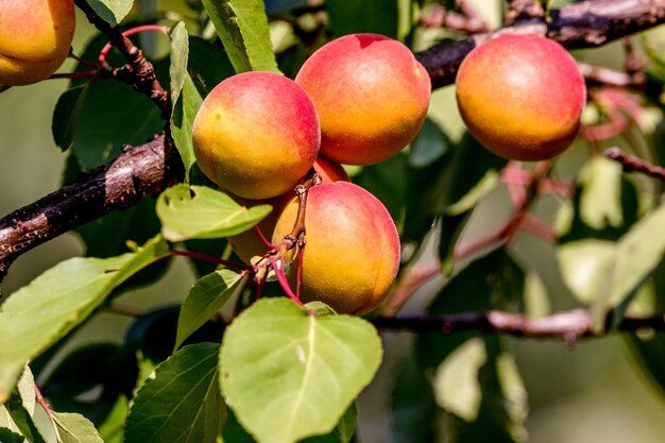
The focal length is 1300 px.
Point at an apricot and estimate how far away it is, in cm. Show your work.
Pixel: (365, 97)
Edges: (352, 34), (380, 160)
Span in pixels = √((380 - 352)² + (160 - 34)²) = 129 px
Physical span ≈ 4.7 cm
Depth = focal length · physical span / span in pixels = 1300 · 4.7 / 129 = 47.4 cm
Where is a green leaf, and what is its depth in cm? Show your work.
Pixel: (186, 97)
Edges: (178, 22), (186, 170)
Span in pixels = √((186 - 178)² + (170 - 22)²) = 148 px
Physical span ≈ 5.3 cm
Depth = focal length · physical span / span in pixels = 1300 · 5.3 / 148 = 46.6 cm
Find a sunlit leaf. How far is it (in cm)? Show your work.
Pixel: (204, 214)
Edges: (157, 210), (265, 216)
Span in pixels = √((265 - 157)² + (216 - 210)²) = 108 px
Physical span ≈ 3.4 cm
Depth = focal length · physical span / span in pixels = 1300 · 3.4 / 108 = 40.9 cm
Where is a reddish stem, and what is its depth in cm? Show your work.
Pixel: (211, 259)
Edges: (171, 251), (252, 269)
Span in pixels = √((252 - 171)² + (269 - 251)²) = 83 px
Physical span ≈ 2.7 cm
Depth = focal length · physical span / span in pixels = 1300 · 2.7 / 83 = 42.3 cm
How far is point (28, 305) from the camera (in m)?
0.406
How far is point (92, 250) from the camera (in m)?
0.603
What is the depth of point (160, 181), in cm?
49.0
